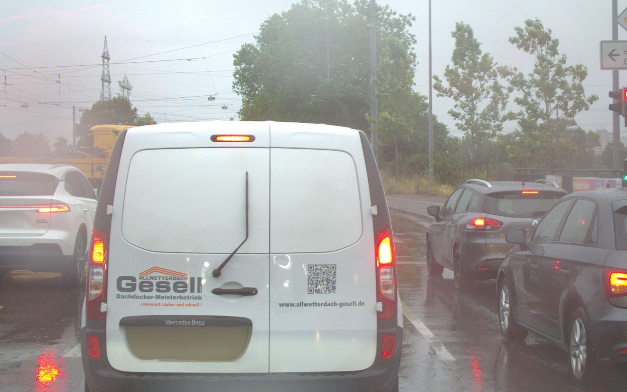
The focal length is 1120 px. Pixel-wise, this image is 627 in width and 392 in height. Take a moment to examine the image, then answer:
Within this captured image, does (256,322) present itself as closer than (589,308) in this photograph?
Yes

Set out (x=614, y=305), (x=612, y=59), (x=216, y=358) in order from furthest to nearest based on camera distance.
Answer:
(x=612, y=59) > (x=614, y=305) > (x=216, y=358)

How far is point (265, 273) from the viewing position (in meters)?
5.76

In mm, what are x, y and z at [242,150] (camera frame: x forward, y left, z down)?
(6267, 386, -233)

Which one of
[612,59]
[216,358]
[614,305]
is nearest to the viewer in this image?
[216,358]

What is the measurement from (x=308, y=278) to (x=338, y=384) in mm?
566

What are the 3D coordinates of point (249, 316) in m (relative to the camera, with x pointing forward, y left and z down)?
(5.78, 0.32, 0.64)

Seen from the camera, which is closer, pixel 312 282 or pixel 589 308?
pixel 312 282

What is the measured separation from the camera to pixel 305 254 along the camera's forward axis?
5.78m

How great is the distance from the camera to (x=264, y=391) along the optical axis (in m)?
5.68

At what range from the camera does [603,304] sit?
7494 millimetres

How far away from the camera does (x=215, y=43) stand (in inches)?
226

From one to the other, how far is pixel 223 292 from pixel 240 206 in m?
0.44

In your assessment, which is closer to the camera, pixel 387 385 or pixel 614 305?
pixel 387 385

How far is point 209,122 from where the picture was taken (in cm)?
582

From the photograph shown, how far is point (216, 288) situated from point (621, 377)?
313 cm

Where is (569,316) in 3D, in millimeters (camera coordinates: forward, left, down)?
(7873, -1817, 869)

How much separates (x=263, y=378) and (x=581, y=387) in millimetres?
2729

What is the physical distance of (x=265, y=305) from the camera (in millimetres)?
5774

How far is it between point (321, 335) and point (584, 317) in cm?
301

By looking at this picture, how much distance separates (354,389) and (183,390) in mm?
878

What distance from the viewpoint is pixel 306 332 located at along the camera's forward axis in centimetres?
578

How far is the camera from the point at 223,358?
5714 millimetres
